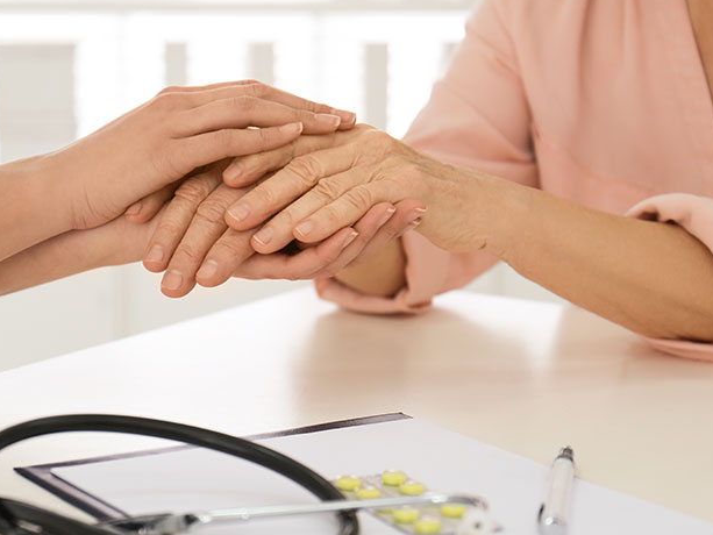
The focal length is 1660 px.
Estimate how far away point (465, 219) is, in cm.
132.0
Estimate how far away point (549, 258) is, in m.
1.332
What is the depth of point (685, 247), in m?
1.341
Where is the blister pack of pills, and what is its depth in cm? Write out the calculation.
Pixel: (403, 511)
Endpoints: (340, 476), (460, 527)
Size in pixels = sqrt((460 - 340)^2 + (527 - 476)^2) = 130 px
Real size ≈ 6.9 cm
Distance from the camera = focal length * real size / size in pixels = 1660 * 6.9 / 130 = 88.1 cm
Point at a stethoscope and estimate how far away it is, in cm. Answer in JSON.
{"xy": [165, 526], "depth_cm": 83.8}
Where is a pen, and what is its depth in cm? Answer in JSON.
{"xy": [557, 497], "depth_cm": 91.2}
